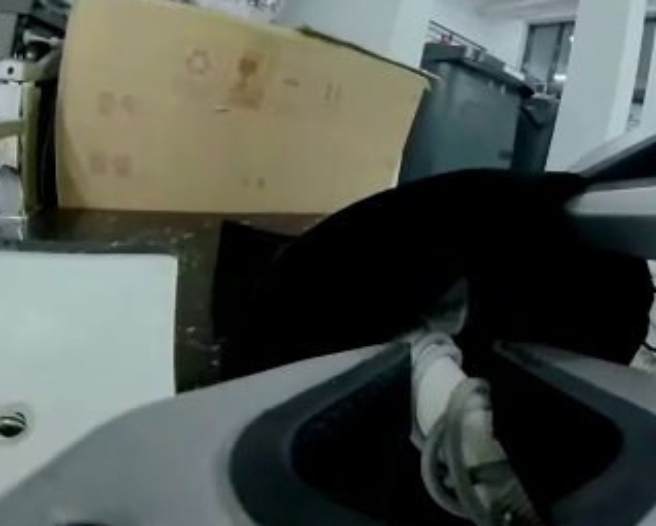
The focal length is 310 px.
### Distance of the point at [425, 1] from the lens in centimetres? Just the number.
56.7

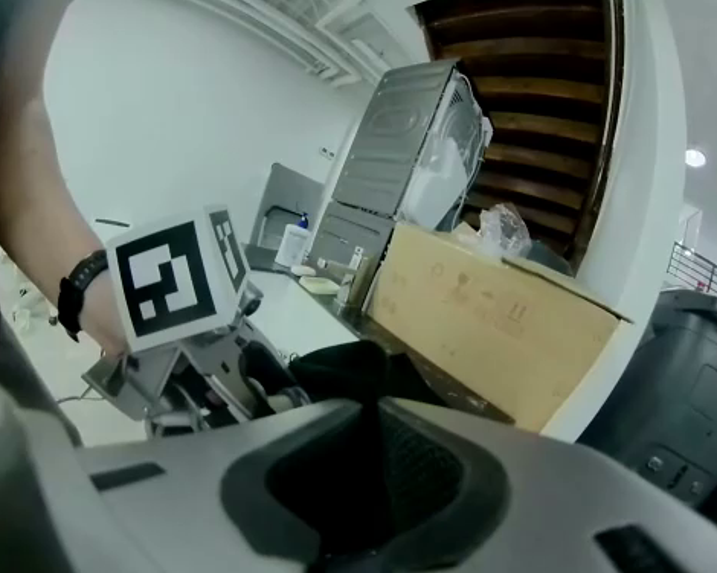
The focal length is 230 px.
### Distance of the plain brown cardboard box at pixel [498, 316] from the lens in centimetres? Just the number.
38.4

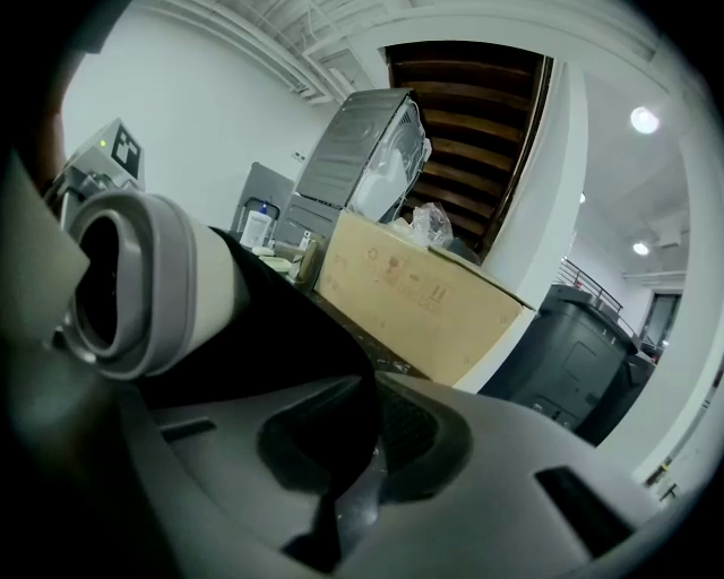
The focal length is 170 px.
### Distance of the point at [458, 241] from the lens in centimetres? Just the number.
114.7

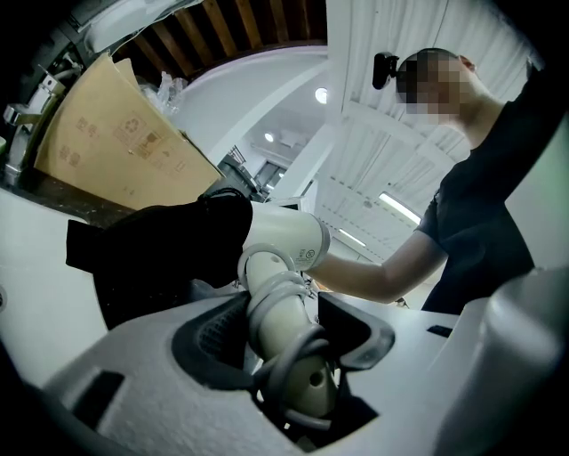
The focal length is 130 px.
### Distance of the point at [231, 158] from the lens in centimetres? Just the number.
88.5

